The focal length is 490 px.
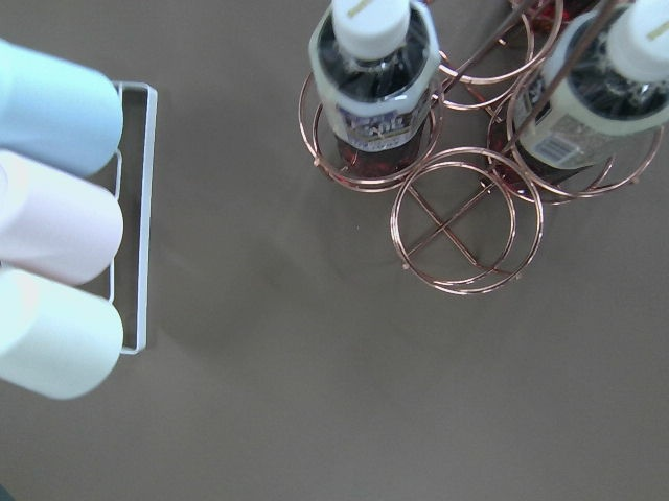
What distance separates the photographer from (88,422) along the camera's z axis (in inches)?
15.79

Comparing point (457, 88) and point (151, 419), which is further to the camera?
point (151, 419)

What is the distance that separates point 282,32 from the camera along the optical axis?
1.241ft

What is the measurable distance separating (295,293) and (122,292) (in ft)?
0.462

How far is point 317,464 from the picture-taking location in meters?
0.390

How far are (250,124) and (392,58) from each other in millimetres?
188

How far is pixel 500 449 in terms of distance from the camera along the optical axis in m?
0.380

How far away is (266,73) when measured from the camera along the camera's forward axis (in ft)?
1.248

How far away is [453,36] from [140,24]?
243 mm

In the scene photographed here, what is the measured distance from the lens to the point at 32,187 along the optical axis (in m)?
0.201

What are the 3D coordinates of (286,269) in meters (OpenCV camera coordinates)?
(-0.038, 0.013, 0.386)

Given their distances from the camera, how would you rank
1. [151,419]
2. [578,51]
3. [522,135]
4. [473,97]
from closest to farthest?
[578,51]
[522,135]
[473,97]
[151,419]

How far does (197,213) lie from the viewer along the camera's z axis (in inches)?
15.30

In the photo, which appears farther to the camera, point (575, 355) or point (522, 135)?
point (575, 355)

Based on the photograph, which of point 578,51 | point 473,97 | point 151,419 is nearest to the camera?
point 578,51

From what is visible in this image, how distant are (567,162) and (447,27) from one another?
16.1 centimetres

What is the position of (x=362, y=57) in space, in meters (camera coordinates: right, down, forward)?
(0.012, -0.087, 0.215)

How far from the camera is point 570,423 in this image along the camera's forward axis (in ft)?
1.233

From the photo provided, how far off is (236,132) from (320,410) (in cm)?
23.1

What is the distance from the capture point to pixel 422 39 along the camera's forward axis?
22.4cm

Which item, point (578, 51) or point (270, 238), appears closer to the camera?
point (578, 51)

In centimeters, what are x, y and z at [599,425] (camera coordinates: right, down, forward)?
(20.4, 13.3, 37.4)

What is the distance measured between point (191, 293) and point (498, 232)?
246mm
